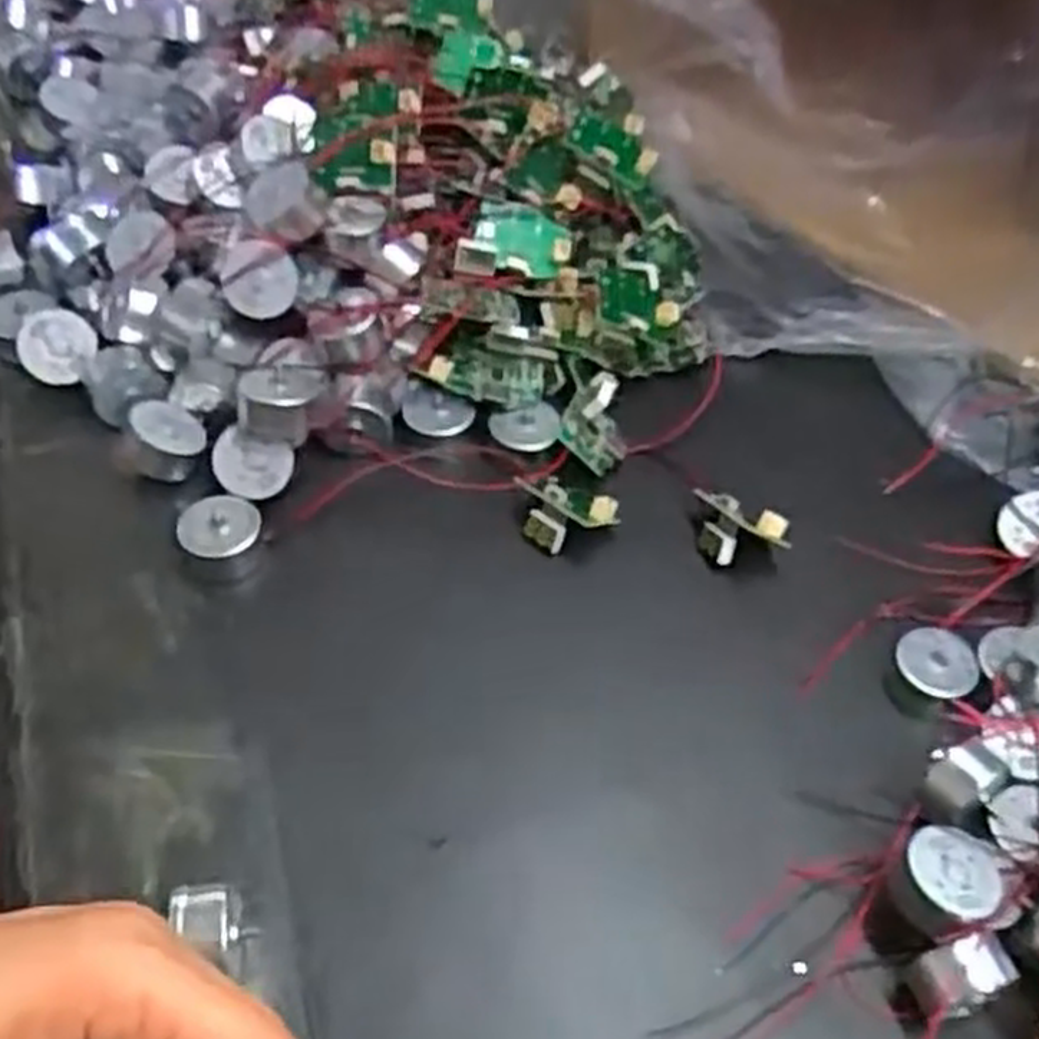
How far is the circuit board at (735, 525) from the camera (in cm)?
34.3
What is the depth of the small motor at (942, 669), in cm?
32.1
